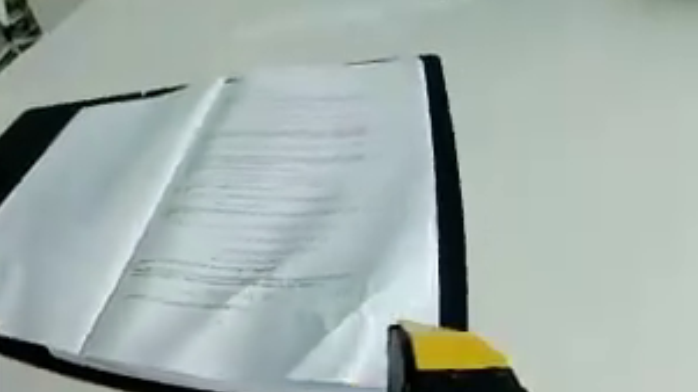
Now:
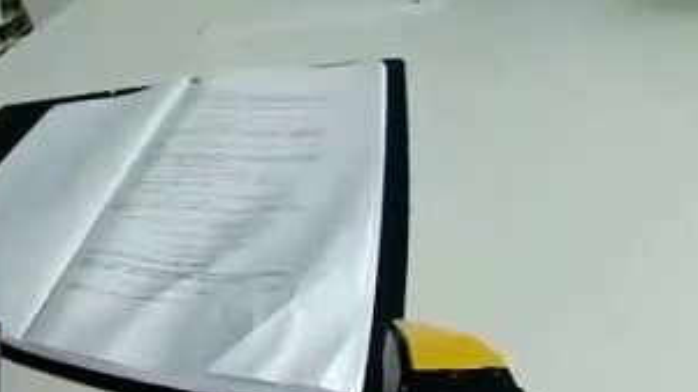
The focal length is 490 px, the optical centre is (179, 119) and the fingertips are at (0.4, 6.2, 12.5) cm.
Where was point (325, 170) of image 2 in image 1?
[376, 170]
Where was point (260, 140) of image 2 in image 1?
[306, 141]
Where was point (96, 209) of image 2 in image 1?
[144, 216]
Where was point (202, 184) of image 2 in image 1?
[253, 187]
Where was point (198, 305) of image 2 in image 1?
[267, 311]
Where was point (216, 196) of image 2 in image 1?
[269, 199]
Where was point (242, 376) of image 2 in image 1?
[325, 381]
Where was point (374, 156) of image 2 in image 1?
[423, 155]
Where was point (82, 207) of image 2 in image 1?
[128, 214]
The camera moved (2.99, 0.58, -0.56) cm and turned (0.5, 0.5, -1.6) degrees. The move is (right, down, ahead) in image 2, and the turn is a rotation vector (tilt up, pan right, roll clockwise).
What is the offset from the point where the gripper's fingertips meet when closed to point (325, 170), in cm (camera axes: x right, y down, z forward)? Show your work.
In image 1: (376, 170)
Lens distortion: too large to triangulate
Depth ≈ 30.0 cm
Right of the camera ≈ 9.3 cm
Down from the camera ≈ 3.2 cm
From the fingertips = (right, down, depth) - fingertips = (9.3, 3.2, 30.0) - (0.4, 6.2, 12.5) = (8.9, -3.0, 17.5) cm
Would the fingertips close on that exact spot? no
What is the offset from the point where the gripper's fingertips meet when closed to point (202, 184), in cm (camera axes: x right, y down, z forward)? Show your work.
In image 1: (253, 187)
Lens distortion: small
With the camera's turn undone = (253, 187) rotated by (-0.5, -0.5, 1.6) degrees = (247, 193)
Parallax in x = 247 - 202 = 45 px
Pixels from centre = 247 - 179 = 68 px
Depth = (focal length · move right - pixels from centre · move ahead) / parallax = (490 · 2.99 - 68 · (-0.56)) / 45 = (1465.1 - (-38.08)) / 45 = 1503.18 / 45 = 33.4 cm
Right of the camera = (x - centre x) · depth / focal length = (202 - 179) · 33.4 / 490 = 1.6 cm
Down from the camera = (y - centre y) · depth / focal length = (184 - 119) · 33.4 / 490 = 4.4 cm
From the fingertips = (right, down, depth) - fingertips = (1.6, 4.4, 33.4) - (0.4, 6.2, 12.5) = (1.2, -1.8, 20.9) cm
Would the fingertips close on that exact spot? no
